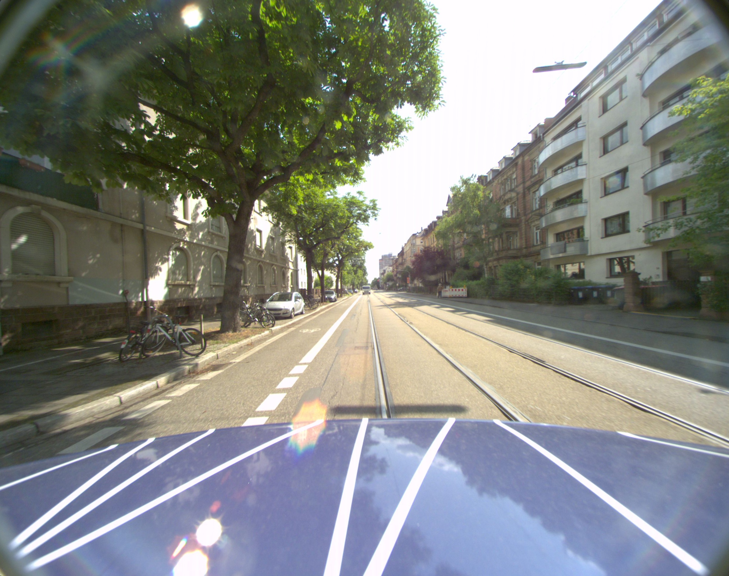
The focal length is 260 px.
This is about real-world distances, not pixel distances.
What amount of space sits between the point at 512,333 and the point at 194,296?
1442 cm

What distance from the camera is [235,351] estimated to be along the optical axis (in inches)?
281

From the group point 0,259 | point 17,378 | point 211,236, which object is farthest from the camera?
point 211,236

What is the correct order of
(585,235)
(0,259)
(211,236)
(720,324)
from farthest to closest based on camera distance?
(585,235) > (211,236) > (720,324) > (0,259)

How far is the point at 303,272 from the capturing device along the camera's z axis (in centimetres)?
5933

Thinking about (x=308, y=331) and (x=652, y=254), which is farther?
(x=652, y=254)

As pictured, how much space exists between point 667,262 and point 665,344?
13217 mm

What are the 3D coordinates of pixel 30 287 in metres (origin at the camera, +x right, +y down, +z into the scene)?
(-8.77, -0.10, 6.69)

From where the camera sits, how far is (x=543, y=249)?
23356mm

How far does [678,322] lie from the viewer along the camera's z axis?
8.99 metres

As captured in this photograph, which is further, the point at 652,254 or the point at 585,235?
the point at 585,235

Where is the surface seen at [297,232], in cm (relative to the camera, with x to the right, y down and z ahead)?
(-527, -450, 1971)

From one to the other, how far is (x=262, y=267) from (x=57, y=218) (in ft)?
46.9

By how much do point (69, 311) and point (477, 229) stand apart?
99.3 ft

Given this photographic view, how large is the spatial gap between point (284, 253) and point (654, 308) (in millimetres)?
27585

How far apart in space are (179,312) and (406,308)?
13524 millimetres

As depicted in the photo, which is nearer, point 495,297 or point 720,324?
point 720,324

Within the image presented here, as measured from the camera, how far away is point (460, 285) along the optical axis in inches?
1212

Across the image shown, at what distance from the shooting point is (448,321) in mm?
11371

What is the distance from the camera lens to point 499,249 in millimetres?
29541

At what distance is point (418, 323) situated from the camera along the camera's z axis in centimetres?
1107

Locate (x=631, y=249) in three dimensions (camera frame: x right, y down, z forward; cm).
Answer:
(1689, -260, 1625)

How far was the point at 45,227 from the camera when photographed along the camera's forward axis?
23.4 feet
